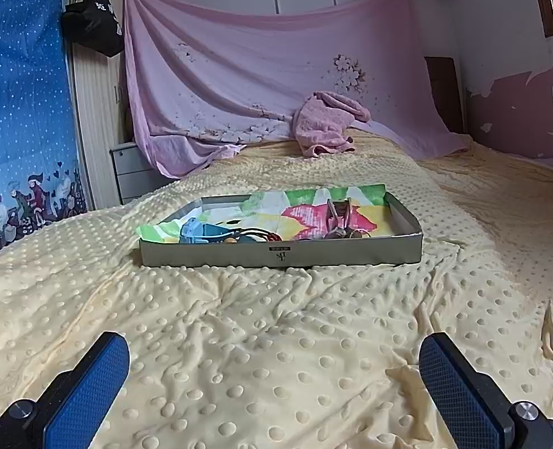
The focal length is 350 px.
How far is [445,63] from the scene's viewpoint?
5.477ft

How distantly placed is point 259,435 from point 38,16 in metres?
1.55

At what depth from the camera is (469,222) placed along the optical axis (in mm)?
490

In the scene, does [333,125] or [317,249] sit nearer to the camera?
[317,249]

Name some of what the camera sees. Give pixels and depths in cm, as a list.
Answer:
- shallow grey box (286,255): 38.5 cm
- crumpled pink towel (328,124): 140.7 cm
- blue hair clip (207,232): 47.0 cm

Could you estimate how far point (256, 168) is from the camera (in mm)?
1166

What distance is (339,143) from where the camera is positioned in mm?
1295

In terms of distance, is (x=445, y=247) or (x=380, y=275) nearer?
(x=380, y=275)

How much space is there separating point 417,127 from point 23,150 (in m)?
1.79

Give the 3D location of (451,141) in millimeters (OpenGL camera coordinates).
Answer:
(855, 412, -1506)

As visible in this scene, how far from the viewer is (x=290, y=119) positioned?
1.60 m

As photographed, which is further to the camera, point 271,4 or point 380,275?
point 271,4

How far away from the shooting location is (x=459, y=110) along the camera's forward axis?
1700 millimetres

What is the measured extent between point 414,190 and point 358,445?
0.62 m

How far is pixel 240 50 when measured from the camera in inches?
69.24

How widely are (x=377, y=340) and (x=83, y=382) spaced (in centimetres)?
22.3

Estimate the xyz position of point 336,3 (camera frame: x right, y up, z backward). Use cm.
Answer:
(35.5, 129.7, -170.7)

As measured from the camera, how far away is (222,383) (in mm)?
219
